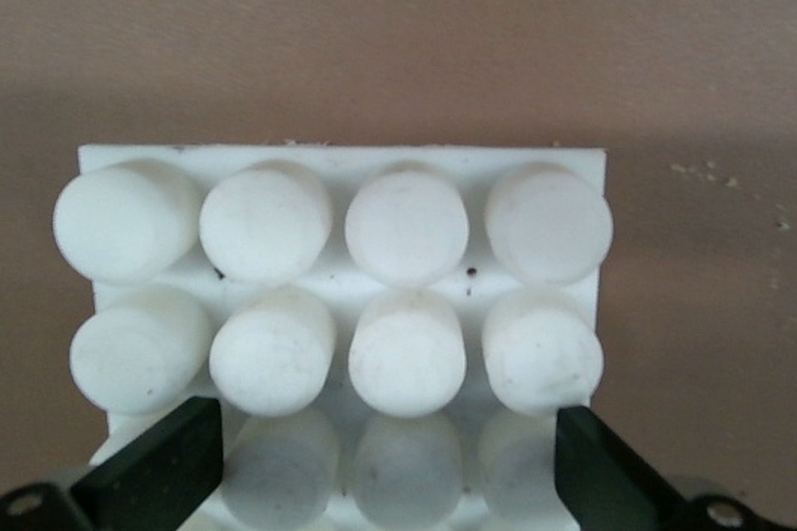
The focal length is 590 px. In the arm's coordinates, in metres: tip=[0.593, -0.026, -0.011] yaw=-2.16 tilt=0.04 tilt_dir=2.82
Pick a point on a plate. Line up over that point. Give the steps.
Plate: pixel (407, 160)
Spot straight below the gripper: (397, 395)
Gap right in the image ≈ 0.005 m
Gap up in the image ≈ 0.068 m
Image right, in the arm's axes = (cos(yaw), sin(yaw)) = (cos(-2.16), sin(-2.16)) = (-0.556, -0.831)
Image up, in the arm's axes = (-sin(yaw), cos(yaw)) = (0.831, -0.556)
Move = gap right × image right + gap up × image up = 0.005 × (-0.556, -0.831) + 0.068 × (0.831, -0.556) = (0.054, -0.042) m
Target = tip + move = (0.593, -0.026) + (0.054, -0.042) = (0.647, -0.068) m
Distance to move = √(0.054² + (-0.042)²) = 0.068 m
Lined up to begin with (within 0.02 m)? 0.068 ≥ 0.02, so no
